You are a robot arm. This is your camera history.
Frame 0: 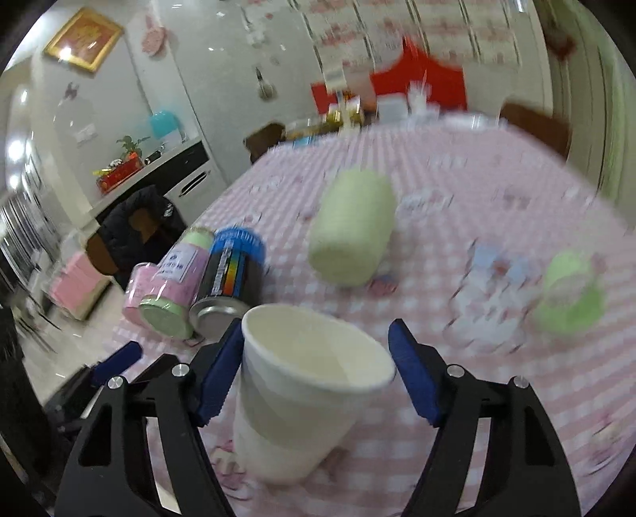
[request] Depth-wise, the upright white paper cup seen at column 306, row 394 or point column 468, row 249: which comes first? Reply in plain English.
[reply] Going with the upright white paper cup seen at column 306, row 394.
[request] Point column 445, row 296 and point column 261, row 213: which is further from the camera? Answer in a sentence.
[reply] Point column 261, row 213 is the farther one.
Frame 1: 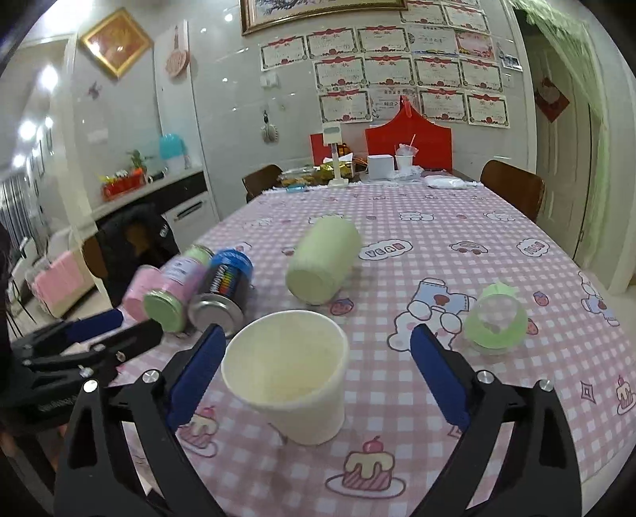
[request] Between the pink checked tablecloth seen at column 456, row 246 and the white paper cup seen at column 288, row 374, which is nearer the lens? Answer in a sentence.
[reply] Pretty sure it's the white paper cup.
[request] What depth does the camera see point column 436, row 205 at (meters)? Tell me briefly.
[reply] About 0.560 m from the camera.
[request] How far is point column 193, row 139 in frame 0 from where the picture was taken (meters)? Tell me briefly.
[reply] Roughly 1.260 m.
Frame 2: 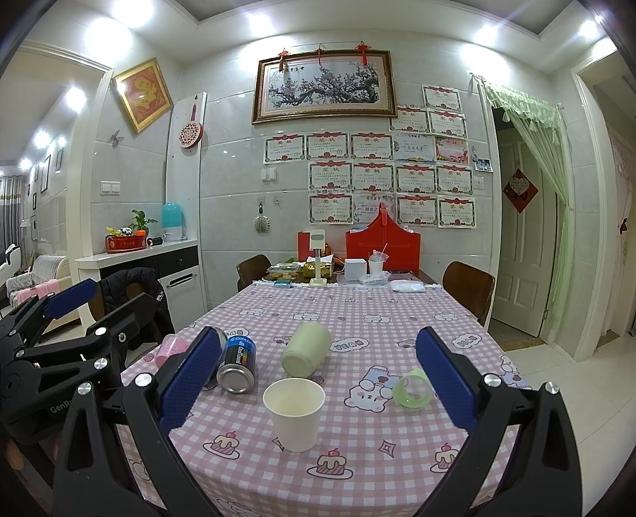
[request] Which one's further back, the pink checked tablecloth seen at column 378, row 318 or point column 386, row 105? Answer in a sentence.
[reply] My answer is point column 386, row 105.
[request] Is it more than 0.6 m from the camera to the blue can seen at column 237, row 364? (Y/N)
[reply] N
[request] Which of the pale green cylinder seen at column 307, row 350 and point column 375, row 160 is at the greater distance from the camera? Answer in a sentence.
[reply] Point column 375, row 160 lies farther out.
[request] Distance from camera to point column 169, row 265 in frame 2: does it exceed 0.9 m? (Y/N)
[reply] Y
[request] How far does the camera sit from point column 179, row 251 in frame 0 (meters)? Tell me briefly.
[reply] Close to 0.253 m.
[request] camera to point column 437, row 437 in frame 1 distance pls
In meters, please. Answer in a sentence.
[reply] Its depth is about 0.133 m.
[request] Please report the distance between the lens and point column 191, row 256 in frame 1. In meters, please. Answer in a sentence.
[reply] Point column 191, row 256 in frame 1 sits about 0.329 m away.
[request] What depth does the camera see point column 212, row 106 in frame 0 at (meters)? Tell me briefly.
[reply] 1.183 m, roughly.
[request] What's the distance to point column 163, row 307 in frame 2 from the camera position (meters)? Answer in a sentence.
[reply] It's roughly 1.065 m from the lens.
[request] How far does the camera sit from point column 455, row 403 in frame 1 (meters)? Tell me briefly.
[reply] Somewhere near 0.064 m.
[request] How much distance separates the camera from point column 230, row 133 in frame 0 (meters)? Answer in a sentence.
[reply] Point column 230, row 133 in frame 0 sits about 1.294 m away.
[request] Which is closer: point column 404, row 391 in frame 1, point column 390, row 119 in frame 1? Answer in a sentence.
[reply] It's point column 404, row 391 in frame 1.
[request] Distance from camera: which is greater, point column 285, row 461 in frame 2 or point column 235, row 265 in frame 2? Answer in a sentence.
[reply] Point column 235, row 265 in frame 2 is further.
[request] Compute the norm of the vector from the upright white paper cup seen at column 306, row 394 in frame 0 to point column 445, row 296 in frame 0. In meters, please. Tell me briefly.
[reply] Estimated: 0.169 m.
